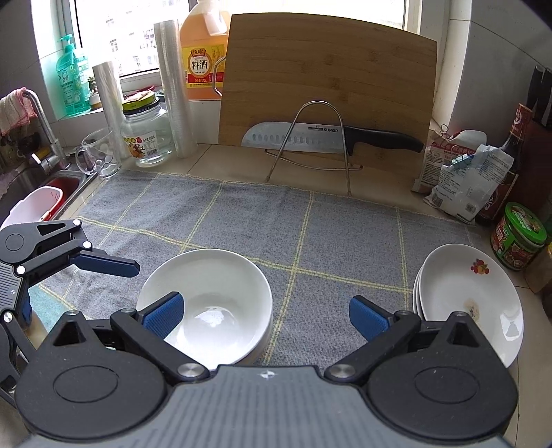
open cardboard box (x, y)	not in this picture
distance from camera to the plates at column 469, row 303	24 centimeters
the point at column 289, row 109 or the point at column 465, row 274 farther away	the point at column 289, row 109
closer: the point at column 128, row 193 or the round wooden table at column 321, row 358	not in this picture
